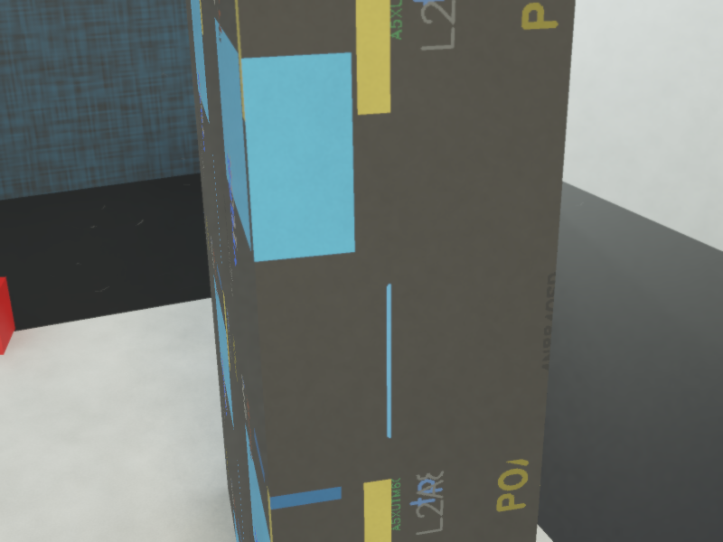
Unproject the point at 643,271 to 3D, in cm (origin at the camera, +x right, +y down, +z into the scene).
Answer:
(19.0, 0.0, 61.8)

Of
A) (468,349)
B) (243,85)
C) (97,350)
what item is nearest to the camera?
(243,85)

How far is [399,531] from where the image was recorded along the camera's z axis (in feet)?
0.622

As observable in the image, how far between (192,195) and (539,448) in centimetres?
63.1

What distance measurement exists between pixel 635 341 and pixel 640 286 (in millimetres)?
80

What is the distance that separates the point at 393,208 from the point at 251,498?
0.108m

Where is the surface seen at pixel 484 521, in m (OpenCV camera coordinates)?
(0.026, 0.053, 0.194)

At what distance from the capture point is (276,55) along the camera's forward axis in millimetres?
147

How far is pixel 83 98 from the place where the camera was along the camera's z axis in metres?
0.783

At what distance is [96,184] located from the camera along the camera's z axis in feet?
2.667

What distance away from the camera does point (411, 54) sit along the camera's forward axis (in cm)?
15.2

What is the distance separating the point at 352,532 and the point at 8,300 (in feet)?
1.344

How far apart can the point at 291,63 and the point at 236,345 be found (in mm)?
104

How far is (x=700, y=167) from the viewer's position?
247.3 centimetres

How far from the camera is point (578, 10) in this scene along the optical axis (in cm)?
245.3

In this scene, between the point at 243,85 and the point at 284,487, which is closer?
the point at 243,85

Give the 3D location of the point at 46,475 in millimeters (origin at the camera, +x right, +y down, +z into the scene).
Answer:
(-142, 92, 411)

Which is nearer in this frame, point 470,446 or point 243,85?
point 243,85

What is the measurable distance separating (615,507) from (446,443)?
0.230 metres

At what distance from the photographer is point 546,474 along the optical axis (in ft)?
1.335

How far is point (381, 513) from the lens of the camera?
0.187m

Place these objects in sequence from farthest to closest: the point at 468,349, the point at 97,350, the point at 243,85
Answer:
the point at 97,350 > the point at 468,349 > the point at 243,85
